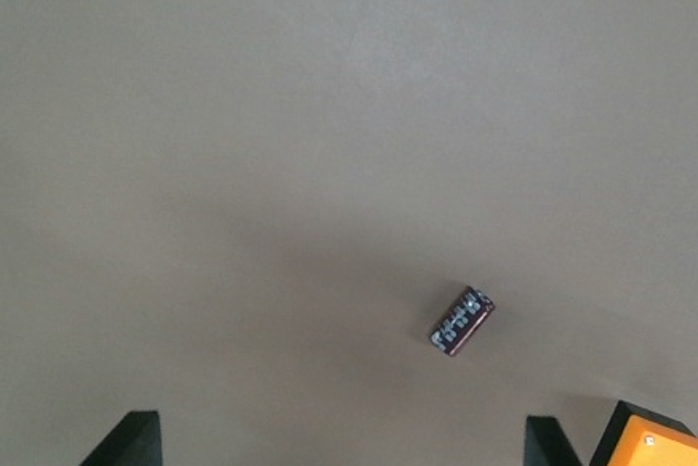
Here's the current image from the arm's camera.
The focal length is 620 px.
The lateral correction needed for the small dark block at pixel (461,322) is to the right.
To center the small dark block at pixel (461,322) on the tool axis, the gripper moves 0.081 metres right and 0.095 metres down.
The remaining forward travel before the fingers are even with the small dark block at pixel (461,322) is 0.398 metres.
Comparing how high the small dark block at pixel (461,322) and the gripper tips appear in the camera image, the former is higher.
